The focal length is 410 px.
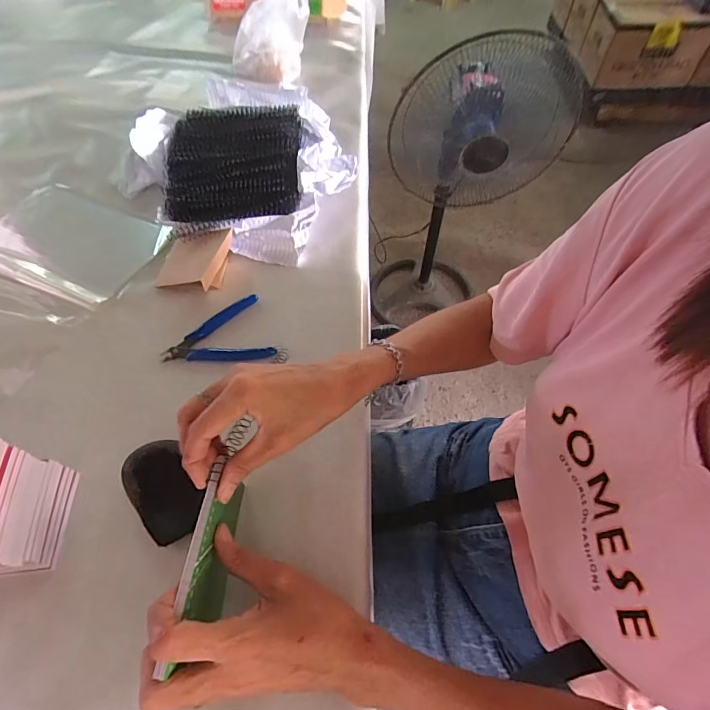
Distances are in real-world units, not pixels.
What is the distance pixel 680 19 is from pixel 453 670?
83.17 inches

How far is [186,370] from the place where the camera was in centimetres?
43.5

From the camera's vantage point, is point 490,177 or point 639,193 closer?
point 639,193

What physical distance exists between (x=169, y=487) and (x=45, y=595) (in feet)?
0.396

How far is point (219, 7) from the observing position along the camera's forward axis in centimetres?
87.0

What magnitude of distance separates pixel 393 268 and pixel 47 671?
140.4cm

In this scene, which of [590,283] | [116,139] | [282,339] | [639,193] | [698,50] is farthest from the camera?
[698,50]

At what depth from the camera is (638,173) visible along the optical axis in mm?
253

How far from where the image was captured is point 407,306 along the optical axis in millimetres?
1407

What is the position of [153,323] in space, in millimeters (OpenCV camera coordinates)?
(-234, -36, 471)

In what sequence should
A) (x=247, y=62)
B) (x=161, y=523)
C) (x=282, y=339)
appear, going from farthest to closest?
1. (x=247, y=62)
2. (x=282, y=339)
3. (x=161, y=523)

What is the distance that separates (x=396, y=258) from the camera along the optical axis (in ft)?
5.025

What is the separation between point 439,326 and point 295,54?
26.16 inches

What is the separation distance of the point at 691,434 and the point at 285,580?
0.257m

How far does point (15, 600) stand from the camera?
0.321m

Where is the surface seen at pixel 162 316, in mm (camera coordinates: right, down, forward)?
(-225, -45, 476)

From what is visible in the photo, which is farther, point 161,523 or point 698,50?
point 698,50

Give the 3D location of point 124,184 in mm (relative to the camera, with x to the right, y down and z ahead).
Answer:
(-343, -253, 603)

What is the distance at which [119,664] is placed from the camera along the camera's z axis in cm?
29.8

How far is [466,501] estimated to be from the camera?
0.443 m

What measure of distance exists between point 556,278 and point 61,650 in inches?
18.43

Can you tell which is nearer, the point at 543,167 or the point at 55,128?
the point at 55,128

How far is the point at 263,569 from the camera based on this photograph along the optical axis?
0.287 metres
